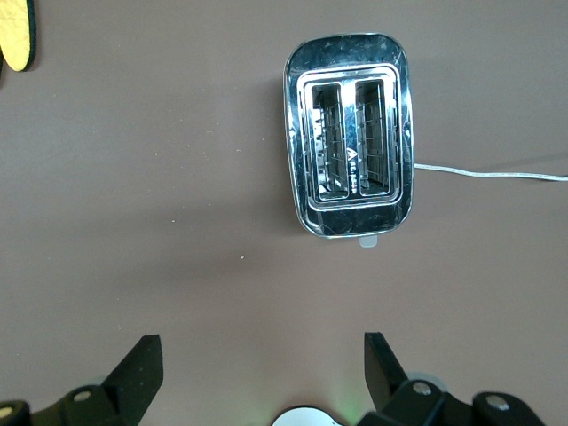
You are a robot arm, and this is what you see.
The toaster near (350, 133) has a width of 0.154 meters.
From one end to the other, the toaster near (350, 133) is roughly 0.243 meters.
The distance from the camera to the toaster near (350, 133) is 0.421 meters.
